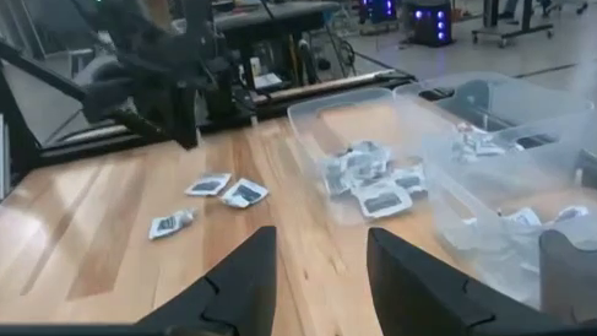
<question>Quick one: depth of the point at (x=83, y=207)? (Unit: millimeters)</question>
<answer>around 501 mm</answer>
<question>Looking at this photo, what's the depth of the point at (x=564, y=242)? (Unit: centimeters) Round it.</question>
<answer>around 25 cm</answer>
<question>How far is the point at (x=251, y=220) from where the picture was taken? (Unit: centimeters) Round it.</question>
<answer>around 42 cm</answer>
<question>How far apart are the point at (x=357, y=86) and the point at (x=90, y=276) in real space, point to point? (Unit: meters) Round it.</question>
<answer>around 0.59 m</answer>
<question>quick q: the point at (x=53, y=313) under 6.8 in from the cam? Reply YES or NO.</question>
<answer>NO</answer>
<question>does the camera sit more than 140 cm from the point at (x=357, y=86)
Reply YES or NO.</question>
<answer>NO</answer>
